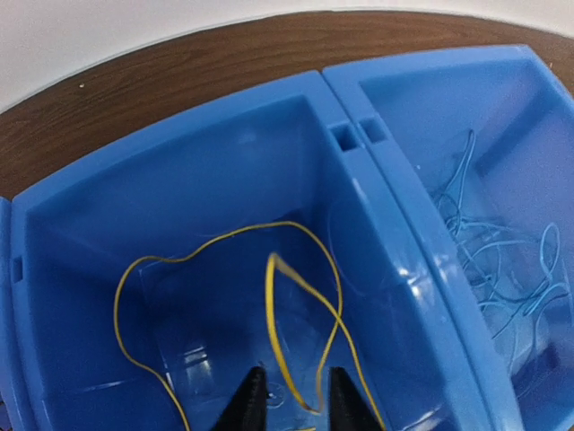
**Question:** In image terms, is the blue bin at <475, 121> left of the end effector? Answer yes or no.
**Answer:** No

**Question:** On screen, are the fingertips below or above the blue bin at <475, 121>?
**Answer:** Below

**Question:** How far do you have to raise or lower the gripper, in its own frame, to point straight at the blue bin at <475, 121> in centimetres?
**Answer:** Up 7.9 centimeters

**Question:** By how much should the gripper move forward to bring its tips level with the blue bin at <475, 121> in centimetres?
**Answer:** About 13.0 centimeters

